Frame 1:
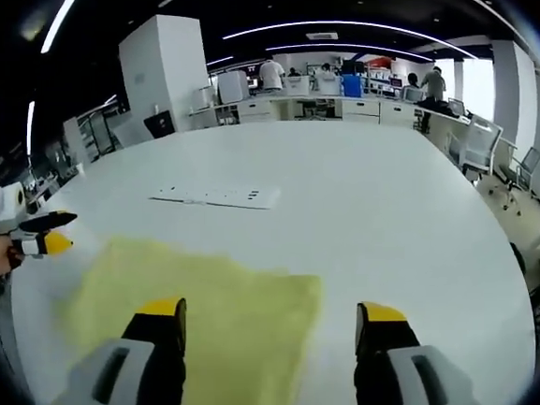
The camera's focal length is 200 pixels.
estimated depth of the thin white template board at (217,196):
35.6 cm
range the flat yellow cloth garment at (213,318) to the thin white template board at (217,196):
23.3 cm
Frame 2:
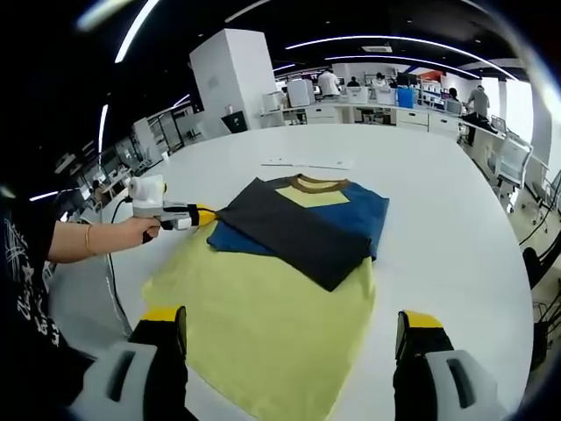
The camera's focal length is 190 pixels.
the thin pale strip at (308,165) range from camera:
51.4 cm
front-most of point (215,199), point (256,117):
point (215,199)
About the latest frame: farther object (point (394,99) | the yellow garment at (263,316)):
point (394,99)
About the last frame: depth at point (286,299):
21.8 cm
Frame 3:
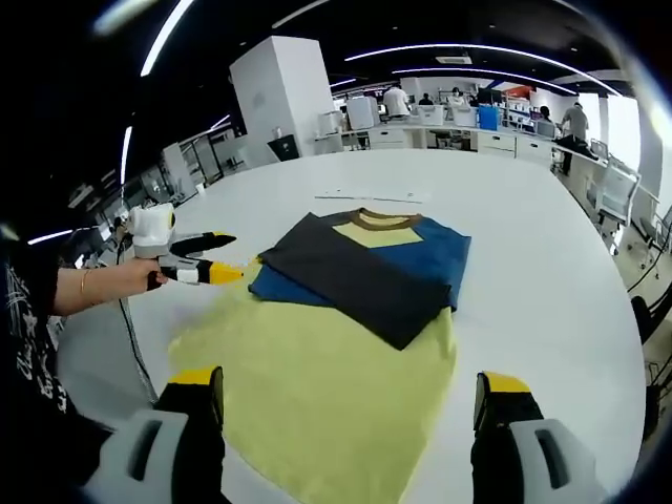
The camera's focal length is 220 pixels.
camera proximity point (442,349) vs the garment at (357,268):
point (442,349)
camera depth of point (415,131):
220.5 cm
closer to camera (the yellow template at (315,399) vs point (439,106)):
the yellow template at (315,399)
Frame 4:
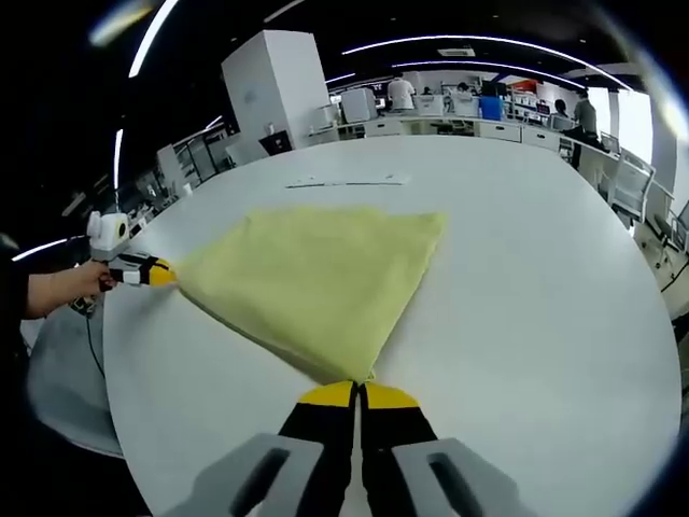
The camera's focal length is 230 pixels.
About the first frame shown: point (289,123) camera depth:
76.6 cm
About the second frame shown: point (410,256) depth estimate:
22.1 cm
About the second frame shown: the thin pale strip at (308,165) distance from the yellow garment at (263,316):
42.9 cm
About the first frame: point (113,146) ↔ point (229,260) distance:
644.8 cm
